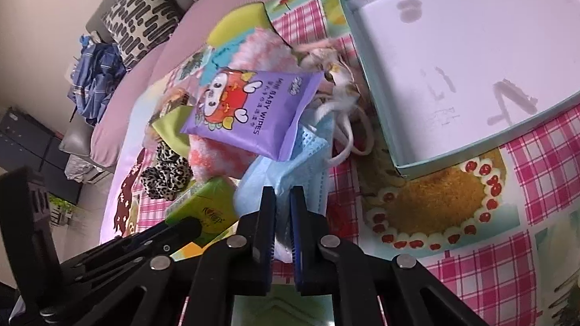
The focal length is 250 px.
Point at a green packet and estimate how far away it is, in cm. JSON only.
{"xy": [206, 201], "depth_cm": 18.4}
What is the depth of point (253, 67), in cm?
19.0
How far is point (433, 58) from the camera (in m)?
0.18
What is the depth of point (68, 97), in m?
2.12
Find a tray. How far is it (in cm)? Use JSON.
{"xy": [474, 38], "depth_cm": 16.0}
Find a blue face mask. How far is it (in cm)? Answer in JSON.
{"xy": [306, 169], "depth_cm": 12.7}
